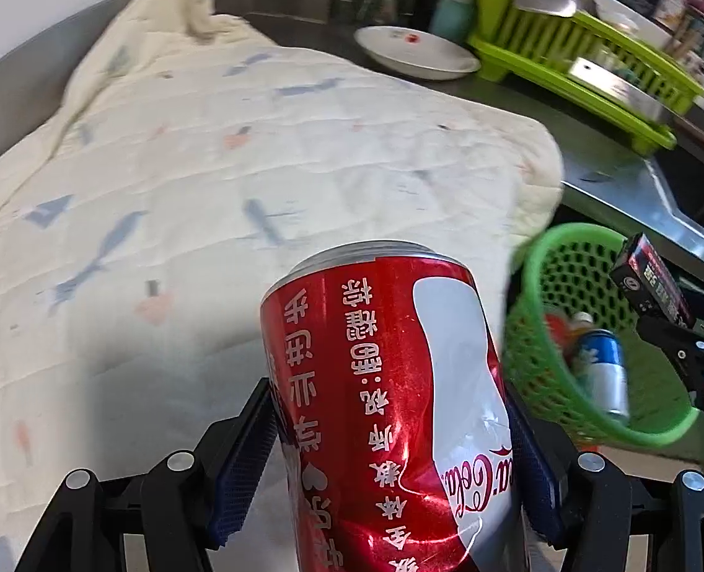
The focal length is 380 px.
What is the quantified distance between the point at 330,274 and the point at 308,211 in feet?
0.647

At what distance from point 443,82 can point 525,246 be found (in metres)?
0.267

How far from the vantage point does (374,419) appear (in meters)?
0.074

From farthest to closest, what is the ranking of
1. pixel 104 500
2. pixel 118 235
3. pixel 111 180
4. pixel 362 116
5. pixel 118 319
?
pixel 362 116
pixel 111 180
pixel 118 235
pixel 118 319
pixel 104 500

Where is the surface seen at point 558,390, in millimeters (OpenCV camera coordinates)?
(176, 91, 286)

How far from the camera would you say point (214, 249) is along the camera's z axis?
246 mm

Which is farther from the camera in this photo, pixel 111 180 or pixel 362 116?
pixel 362 116

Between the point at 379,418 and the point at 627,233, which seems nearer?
the point at 379,418

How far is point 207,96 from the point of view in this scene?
35.7cm

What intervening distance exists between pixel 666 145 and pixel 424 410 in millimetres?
663

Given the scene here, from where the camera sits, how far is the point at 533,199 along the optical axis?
37.4cm

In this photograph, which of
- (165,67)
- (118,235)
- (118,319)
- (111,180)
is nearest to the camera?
(118,319)

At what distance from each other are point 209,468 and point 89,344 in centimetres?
17.5

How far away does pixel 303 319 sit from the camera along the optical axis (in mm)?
88

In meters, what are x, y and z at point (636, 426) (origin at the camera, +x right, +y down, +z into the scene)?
(0.332, 0.168, 0.337)

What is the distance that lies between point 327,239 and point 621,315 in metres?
0.428

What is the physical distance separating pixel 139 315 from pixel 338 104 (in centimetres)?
28.7

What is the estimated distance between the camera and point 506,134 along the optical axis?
1.258ft

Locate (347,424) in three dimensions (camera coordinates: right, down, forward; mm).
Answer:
(-1, 28, 75)

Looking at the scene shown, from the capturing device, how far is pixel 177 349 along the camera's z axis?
0.203m

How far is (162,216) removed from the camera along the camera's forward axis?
257 mm

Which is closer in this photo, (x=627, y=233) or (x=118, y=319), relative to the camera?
(x=118, y=319)

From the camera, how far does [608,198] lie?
1.259ft
